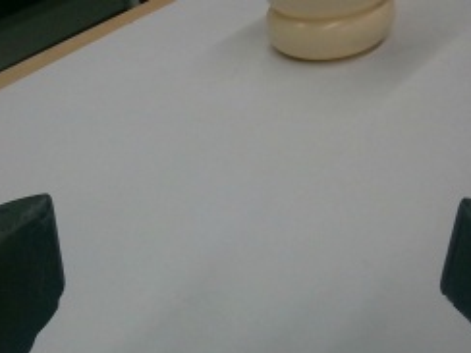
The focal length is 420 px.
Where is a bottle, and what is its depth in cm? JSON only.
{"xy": [321, 29], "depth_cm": 31.4}
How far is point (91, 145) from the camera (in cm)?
30.9
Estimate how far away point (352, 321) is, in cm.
18.1
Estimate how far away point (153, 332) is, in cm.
19.3
